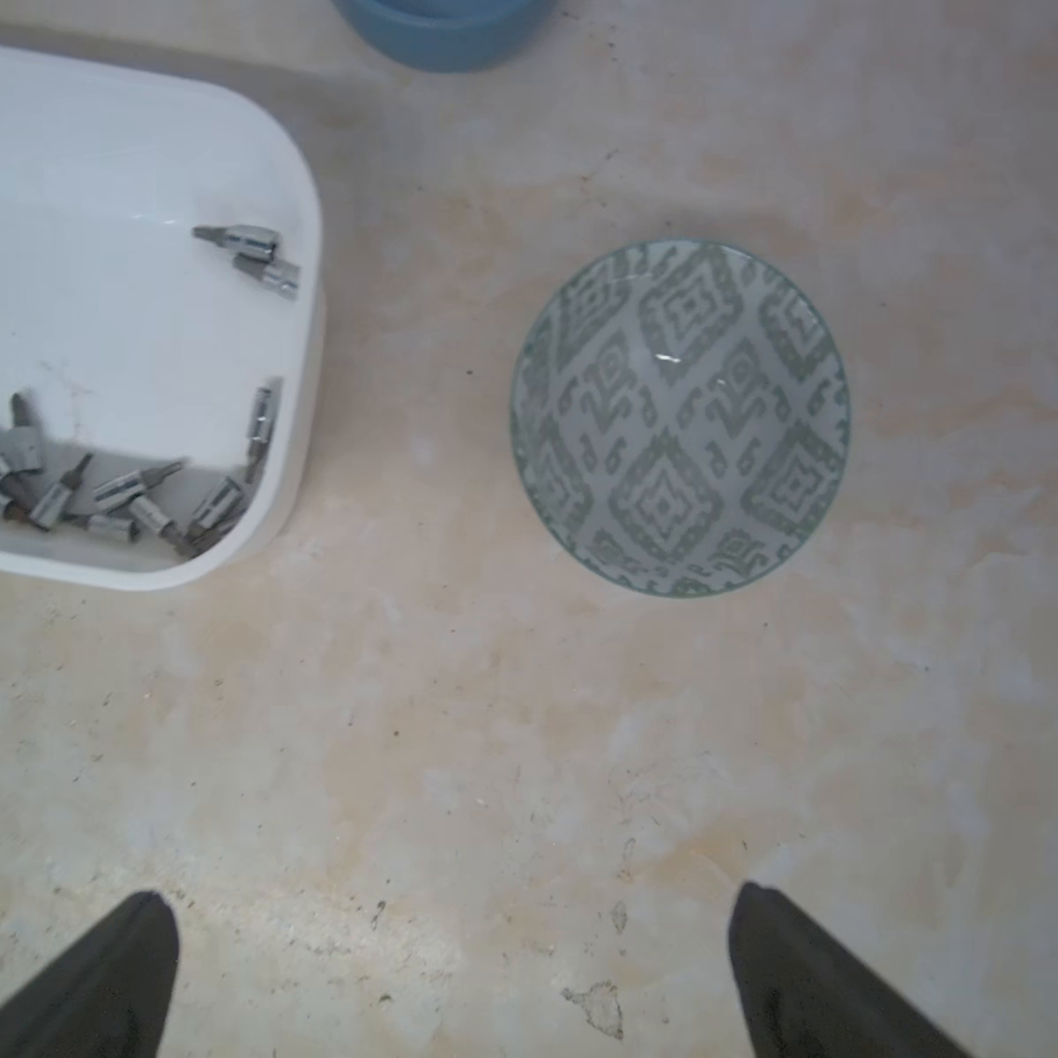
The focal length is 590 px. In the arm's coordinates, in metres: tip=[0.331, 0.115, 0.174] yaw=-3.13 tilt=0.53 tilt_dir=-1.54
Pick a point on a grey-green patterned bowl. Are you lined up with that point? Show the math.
Grey-green patterned bowl: at (682, 413)
Where the gripper would land: (462, 710)
Error right in the picture: about 0.093 m
Error up in the picture: about 0.120 m
Picture right, in the arm's axes = (cos(yaw), sin(yaw)) = (cos(-3.13), sin(-3.13)) = (-1.000, -0.012)
Picture up, in the arm's axes = (-sin(yaw), cos(yaw)) = (0.012, -1.000)
Move = error right * picture right + error up * picture up = 0.093 * (-1.000, -0.012) + 0.120 * (0.012, -1.000) = (-0.092, -0.121) m
Target = tip + move = (0.331, 0.115) + (-0.092, -0.121) = (0.239, -0.006) m
Length of the move = sqrt((-0.092)^2 + (-0.121)^2) = 0.152 m
Lined up (within 0.02 m)? 0.152 >= 0.02, so no
